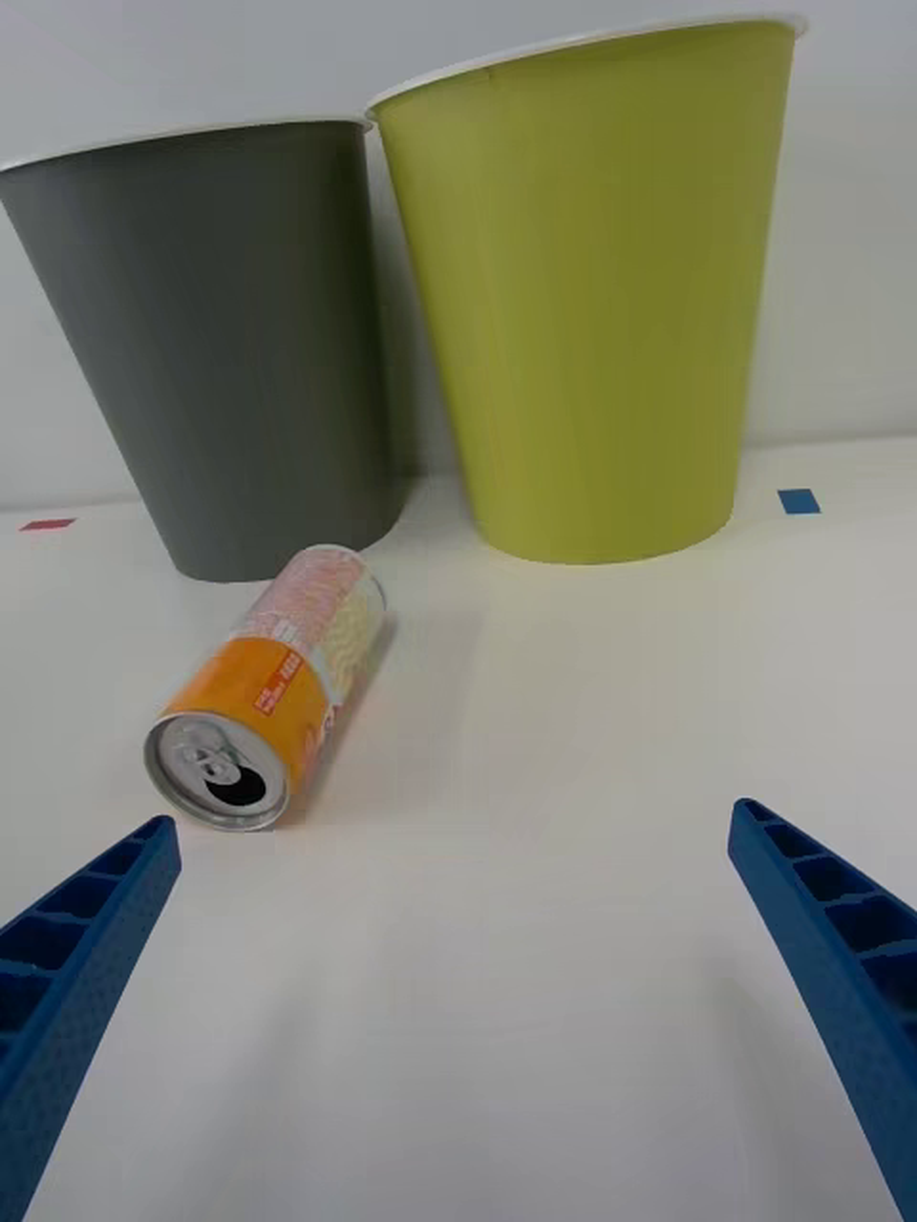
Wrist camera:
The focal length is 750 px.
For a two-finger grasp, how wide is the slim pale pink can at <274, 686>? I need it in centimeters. About 5.0 centimeters across.
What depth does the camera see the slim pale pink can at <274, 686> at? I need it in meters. Somewhere near 0.256 meters.
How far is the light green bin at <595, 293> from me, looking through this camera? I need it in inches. It's roughly 12.9 inches from the lens.
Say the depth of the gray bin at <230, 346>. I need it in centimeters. 37.8 centimeters.
